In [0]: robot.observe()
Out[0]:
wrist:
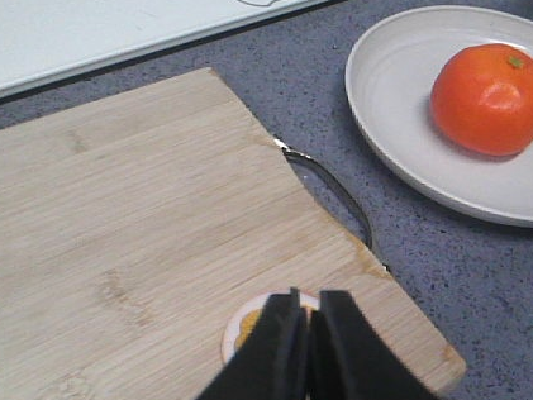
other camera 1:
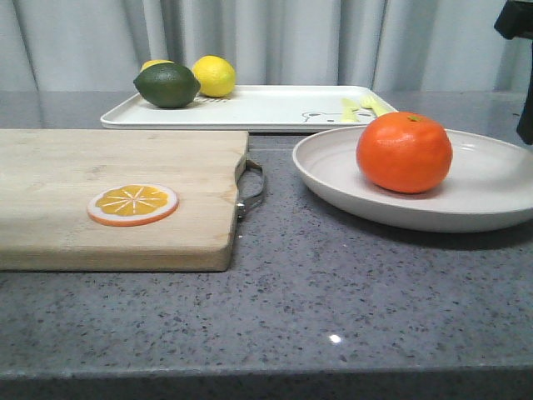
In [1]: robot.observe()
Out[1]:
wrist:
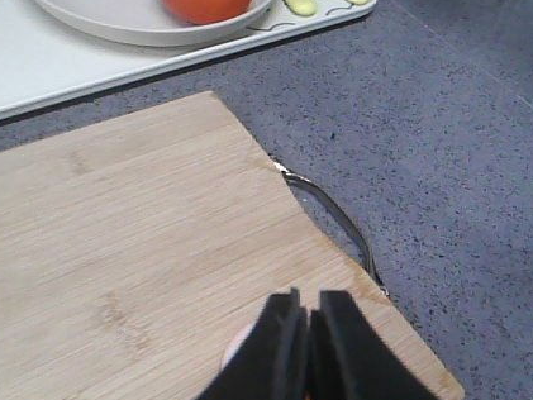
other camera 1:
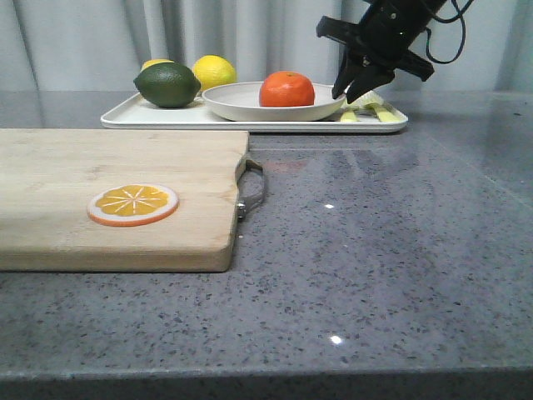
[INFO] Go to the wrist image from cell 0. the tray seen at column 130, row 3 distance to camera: 45.2 cm
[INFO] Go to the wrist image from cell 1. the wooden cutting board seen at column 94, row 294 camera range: 29.7 cm
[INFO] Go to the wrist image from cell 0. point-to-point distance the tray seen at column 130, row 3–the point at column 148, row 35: 4.1 cm
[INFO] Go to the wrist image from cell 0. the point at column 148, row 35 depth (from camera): 42.9 cm
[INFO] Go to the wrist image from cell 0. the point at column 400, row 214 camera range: 35.5 cm
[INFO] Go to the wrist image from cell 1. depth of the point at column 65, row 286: 29.9 cm
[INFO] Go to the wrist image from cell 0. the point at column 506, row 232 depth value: 35.3 cm
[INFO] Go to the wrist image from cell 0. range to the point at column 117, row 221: 31.5 cm
